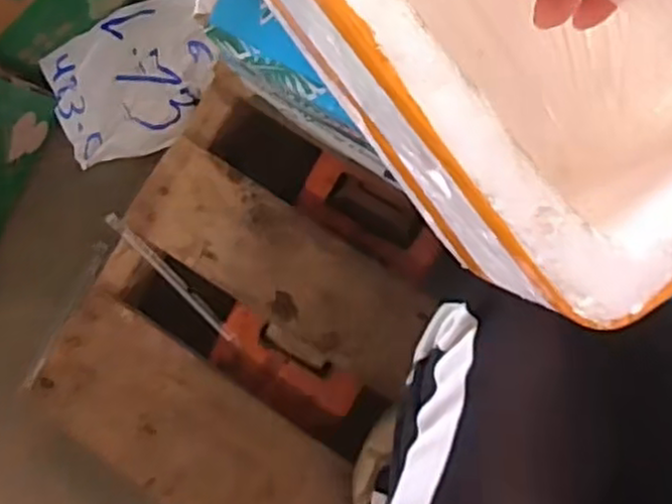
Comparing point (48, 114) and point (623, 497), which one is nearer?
point (623, 497)

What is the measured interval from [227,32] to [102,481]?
0.59 metres

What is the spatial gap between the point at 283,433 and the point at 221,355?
0.335 feet

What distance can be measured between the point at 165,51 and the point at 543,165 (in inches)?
21.23

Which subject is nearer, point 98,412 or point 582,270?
point 582,270

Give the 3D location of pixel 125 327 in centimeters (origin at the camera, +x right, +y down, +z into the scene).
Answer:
(-21.7, 7.4, 74.2)

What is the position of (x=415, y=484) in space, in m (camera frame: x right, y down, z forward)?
(0.041, 0.126, 0.444)

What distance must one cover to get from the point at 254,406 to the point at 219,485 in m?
0.08

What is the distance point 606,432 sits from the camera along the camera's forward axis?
15.81 inches

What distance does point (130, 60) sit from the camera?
2.634ft

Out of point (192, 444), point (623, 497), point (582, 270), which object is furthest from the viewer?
point (192, 444)

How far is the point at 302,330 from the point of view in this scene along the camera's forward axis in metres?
0.74

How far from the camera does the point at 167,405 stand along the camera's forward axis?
2.437 ft

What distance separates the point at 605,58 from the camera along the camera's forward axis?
1.179ft

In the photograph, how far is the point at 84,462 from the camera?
2.690 ft

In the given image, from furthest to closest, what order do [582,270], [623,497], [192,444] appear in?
[192,444] > [623,497] > [582,270]

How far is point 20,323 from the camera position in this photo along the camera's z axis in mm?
842

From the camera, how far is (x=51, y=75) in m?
0.79

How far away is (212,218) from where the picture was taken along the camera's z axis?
2.433 ft

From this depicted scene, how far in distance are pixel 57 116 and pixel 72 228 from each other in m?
0.14

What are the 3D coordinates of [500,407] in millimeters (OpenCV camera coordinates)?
(82, 77, 413)

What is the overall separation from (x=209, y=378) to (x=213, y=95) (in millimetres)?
289

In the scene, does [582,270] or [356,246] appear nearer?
[582,270]
